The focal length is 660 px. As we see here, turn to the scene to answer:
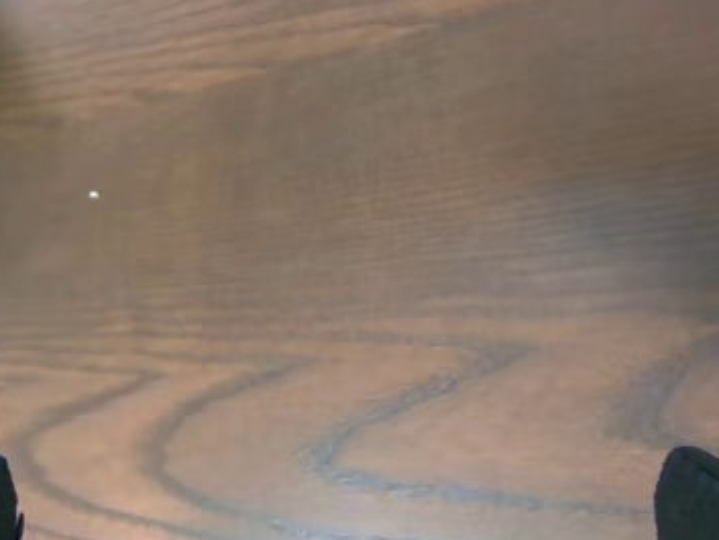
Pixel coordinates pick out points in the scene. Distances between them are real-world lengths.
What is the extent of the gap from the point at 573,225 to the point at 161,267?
0.227 meters

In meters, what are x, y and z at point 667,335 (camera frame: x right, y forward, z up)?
(0.125, 0.276, -0.027)

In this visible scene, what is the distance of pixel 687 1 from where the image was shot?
12.36 inches

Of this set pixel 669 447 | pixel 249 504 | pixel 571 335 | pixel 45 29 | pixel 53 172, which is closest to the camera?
pixel 669 447

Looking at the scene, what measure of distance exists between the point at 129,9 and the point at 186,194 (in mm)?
169

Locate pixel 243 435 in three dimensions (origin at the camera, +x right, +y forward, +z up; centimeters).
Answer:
(-5.9, 33.3, -8.3)

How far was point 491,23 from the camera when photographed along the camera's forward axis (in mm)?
349

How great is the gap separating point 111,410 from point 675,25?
351mm

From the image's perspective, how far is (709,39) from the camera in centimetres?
30.5

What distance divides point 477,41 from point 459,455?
8.26 inches

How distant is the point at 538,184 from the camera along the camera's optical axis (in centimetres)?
31.5

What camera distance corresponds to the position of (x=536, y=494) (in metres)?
0.276

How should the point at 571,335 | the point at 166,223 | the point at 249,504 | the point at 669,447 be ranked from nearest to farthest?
1. the point at 669,447
2. the point at 571,335
3. the point at 249,504
4. the point at 166,223

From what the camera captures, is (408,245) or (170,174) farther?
(170,174)

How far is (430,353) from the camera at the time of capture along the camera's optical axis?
1.015 ft

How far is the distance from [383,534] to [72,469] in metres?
0.186

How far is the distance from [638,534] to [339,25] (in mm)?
301

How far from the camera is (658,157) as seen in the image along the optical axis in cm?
29.8

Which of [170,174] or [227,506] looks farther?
[170,174]

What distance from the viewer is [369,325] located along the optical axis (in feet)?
1.065

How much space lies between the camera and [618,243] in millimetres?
294

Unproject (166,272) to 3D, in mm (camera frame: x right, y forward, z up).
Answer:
(-113, 381, -1)

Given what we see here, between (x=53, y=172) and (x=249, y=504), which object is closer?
(x=249, y=504)
